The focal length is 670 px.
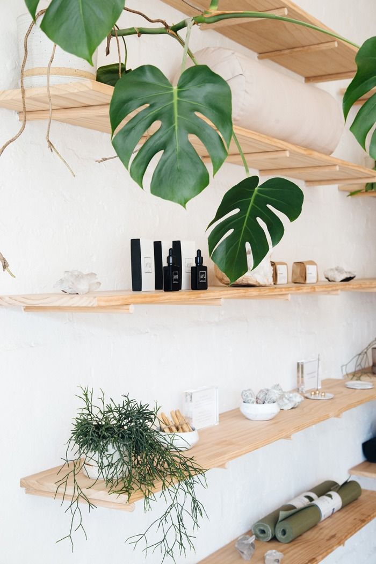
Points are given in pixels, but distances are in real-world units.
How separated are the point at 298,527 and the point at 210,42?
167 cm

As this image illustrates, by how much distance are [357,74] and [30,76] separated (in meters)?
0.66

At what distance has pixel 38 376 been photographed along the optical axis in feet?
5.08

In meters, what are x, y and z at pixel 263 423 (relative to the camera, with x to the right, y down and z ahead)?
(0.24, 0.45, 2.12)

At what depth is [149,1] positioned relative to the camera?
1.88 m

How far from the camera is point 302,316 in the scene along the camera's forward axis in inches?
109

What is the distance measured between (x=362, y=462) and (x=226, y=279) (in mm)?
1647

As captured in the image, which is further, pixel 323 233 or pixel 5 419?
pixel 323 233

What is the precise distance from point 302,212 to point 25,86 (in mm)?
1570

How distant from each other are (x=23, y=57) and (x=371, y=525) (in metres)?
2.70

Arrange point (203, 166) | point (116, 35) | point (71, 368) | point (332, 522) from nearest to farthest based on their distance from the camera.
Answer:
1. point (203, 166)
2. point (116, 35)
3. point (71, 368)
4. point (332, 522)

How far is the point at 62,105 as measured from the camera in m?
1.42

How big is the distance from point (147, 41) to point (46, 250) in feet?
2.36

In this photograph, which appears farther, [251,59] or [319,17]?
[319,17]

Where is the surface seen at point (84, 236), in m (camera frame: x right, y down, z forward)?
(-0.26, -0.11, 1.68)

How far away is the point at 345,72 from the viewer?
102 inches

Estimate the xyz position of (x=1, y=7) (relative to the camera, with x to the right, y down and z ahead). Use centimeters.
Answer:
(-40, -59, 144)

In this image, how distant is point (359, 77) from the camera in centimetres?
108

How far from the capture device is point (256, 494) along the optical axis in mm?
2416

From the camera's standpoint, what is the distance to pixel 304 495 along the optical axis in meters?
2.60

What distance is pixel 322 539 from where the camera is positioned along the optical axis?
2398 mm

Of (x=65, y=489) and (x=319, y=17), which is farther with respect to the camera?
(x=319, y=17)

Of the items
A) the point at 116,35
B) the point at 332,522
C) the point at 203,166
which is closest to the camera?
the point at 203,166
